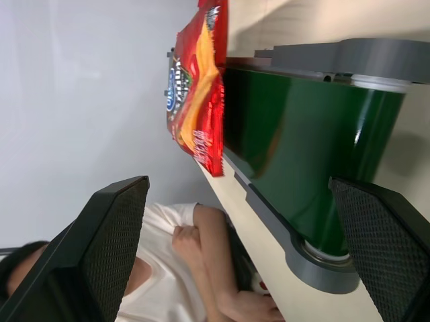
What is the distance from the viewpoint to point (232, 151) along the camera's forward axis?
0.229 metres

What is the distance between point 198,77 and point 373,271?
0.187 meters

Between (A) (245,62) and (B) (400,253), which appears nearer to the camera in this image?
(B) (400,253)

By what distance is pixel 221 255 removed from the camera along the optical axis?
0.617 metres

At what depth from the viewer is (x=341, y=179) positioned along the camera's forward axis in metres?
0.104

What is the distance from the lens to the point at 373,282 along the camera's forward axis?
7.5cm

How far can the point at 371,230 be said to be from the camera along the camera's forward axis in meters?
0.076

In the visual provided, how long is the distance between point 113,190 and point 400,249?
0.079 m

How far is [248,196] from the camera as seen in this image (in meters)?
0.202

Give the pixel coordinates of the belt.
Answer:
[296, 148]

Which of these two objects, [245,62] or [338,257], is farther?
[245,62]

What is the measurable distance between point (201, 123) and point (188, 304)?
616mm

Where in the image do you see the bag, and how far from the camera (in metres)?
(198,87), 0.219 metres

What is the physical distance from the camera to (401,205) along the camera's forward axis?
72mm

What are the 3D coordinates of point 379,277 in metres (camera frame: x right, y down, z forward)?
(0.045, 0.032, 0.072)

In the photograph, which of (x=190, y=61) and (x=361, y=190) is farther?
(x=190, y=61)

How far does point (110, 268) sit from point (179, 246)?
66.9 centimetres

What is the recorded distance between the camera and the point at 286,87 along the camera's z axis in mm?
145

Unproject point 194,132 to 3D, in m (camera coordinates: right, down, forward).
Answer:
(-0.018, -0.026, 0.230)
